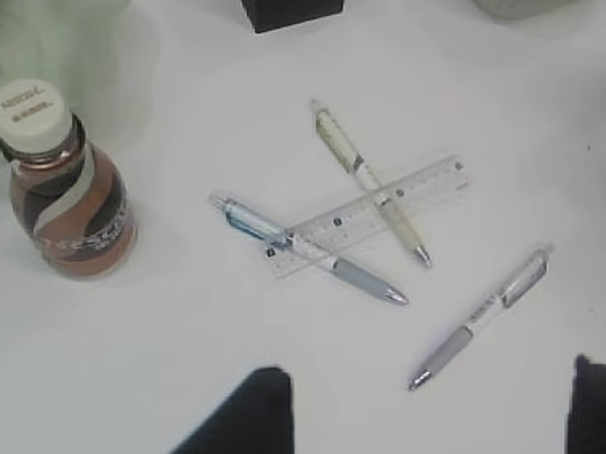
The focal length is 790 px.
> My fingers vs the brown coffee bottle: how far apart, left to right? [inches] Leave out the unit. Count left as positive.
7.2
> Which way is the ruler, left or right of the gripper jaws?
left
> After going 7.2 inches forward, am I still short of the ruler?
yes
